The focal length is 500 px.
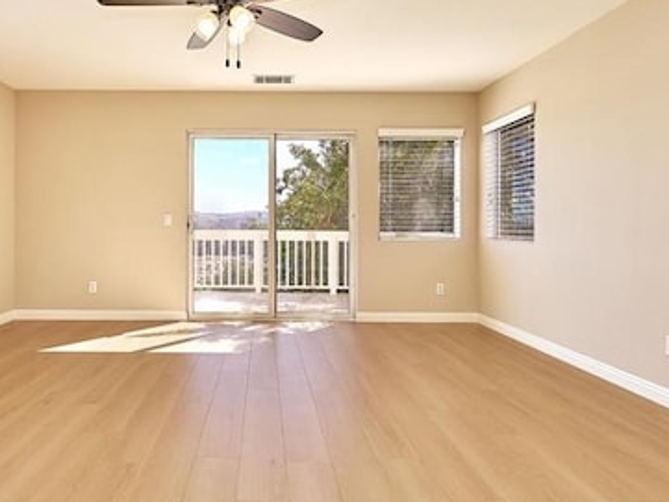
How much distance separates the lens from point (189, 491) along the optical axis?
1.91 meters

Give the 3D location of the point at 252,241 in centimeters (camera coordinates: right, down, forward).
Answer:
(-97, -11, 565)

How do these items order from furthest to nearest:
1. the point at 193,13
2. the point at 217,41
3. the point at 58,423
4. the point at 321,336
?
the point at 321,336 → the point at 217,41 → the point at 193,13 → the point at 58,423

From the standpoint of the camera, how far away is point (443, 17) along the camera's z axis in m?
3.52

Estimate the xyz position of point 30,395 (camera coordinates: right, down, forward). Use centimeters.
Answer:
(-184, 87, 281)

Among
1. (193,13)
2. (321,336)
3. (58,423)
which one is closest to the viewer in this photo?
(58,423)

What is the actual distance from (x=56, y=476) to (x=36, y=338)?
2.78 metres

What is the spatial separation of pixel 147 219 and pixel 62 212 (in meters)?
0.93

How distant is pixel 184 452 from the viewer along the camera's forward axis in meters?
2.22

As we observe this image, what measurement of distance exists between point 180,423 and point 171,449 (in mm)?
305

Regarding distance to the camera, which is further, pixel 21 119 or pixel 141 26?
pixel 21 119

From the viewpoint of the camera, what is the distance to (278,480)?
2.05 meters

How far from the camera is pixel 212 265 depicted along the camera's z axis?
5672 millimetres

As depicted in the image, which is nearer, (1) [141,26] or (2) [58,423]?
(2) [58,423]

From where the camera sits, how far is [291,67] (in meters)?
4.44

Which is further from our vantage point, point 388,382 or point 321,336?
point 321,336

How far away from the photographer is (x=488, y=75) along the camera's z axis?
499 centimetres

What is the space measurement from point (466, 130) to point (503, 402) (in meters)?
3.32

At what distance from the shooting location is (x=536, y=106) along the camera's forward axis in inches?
178

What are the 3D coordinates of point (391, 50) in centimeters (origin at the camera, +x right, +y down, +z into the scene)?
(44, -165, 414)

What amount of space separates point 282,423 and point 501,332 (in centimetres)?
311

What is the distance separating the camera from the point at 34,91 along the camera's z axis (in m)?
4.92

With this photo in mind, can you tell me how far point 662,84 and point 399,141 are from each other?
8.80ft
